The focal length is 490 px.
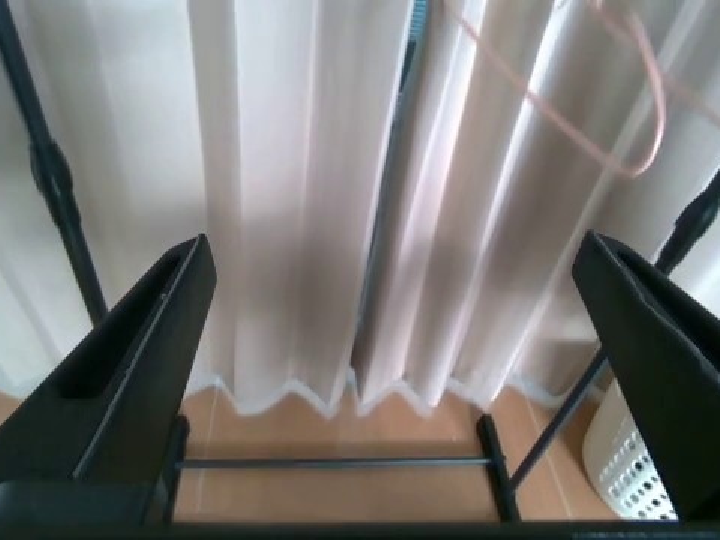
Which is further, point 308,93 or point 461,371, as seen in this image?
point 461,371

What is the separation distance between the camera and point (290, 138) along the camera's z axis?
0.800 metres

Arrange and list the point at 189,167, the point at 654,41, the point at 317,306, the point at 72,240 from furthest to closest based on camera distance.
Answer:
1. the point at 317,306
2. the point at 189,167
3. the point at 654,41
4. the point at 72,240

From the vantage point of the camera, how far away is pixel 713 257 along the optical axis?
3.293 feet

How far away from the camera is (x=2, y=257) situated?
0.900 metres

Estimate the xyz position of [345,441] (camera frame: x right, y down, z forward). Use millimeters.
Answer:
(-34, 418, 1191)

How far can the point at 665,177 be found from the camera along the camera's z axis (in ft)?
2.886

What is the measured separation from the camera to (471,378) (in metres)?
1.274

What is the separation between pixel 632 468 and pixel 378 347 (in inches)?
23.09

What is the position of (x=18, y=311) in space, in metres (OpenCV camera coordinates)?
(-0.711, 0.086, 1.017)

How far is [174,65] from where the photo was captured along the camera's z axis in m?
0.719

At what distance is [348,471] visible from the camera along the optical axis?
113.1cm

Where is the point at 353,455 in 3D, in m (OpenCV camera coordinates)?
(-0.015, 0.441, 1.166)

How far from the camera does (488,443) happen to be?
3.932 feet

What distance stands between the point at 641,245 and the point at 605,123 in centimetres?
31.3

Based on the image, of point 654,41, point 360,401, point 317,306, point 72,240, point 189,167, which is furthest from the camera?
point 360,401

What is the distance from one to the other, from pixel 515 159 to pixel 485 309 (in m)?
0.411

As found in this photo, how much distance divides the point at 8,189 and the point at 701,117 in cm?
115.7

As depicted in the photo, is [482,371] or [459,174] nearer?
[459,174]

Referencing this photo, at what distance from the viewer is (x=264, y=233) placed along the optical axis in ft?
2.928

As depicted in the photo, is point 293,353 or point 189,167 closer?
point 189,167

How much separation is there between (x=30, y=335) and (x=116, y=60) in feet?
2.302

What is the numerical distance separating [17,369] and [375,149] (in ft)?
3.311
